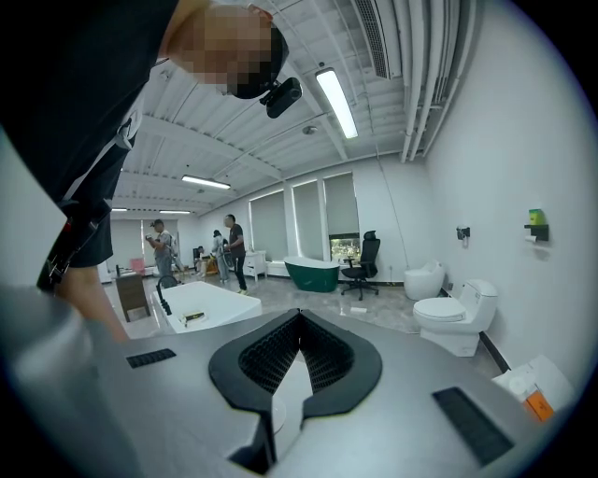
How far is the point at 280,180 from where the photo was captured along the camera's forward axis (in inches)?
136.97

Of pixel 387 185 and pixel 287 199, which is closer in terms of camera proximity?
pixel 387 185

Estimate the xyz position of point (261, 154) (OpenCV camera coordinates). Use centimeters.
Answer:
(-79.3, -176.0, 254.8)

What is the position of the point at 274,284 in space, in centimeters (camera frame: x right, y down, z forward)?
(-63.8, 105.7, 334.5)

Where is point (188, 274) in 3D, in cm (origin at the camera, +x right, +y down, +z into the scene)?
(-408.9, 123.4, 429.9)

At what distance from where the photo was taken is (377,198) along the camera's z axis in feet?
8.550

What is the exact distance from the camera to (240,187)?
4034 millimetres

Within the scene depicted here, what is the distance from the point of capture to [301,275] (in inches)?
109.19

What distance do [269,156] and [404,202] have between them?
286.8 cm

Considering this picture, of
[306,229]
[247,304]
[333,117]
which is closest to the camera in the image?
[247,304]

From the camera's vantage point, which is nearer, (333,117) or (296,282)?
(333,117)

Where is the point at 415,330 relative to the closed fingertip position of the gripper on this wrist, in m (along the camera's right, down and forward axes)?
(1.290, 0.940, 1.052)

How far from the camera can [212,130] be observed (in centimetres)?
162.4

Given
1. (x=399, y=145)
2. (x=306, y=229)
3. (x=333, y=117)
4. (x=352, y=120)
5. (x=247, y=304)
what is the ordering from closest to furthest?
(x=247, y=304)
(x=352, y=120)
(x=333, y=117)
(x=399, y=145)
(x=306, y=229)

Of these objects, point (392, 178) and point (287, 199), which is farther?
point (287, 199)

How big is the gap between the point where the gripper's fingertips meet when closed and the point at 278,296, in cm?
272.6

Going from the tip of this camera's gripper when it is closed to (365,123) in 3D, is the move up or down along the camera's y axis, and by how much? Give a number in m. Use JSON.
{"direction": "up", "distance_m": 1.952}

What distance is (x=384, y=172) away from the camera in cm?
248.2

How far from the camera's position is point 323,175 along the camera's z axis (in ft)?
10.488

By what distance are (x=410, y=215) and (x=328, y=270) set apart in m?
1.919

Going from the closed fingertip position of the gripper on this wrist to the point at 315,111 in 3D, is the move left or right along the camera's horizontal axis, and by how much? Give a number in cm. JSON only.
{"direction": "right", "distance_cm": 19.6}

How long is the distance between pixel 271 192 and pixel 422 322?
4.189 metres

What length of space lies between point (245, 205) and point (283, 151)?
98.40 inches

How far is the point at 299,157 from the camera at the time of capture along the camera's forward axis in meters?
2.813

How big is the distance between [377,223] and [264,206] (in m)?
3.103

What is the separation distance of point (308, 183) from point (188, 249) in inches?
211.19

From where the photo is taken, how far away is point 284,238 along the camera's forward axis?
3.862m
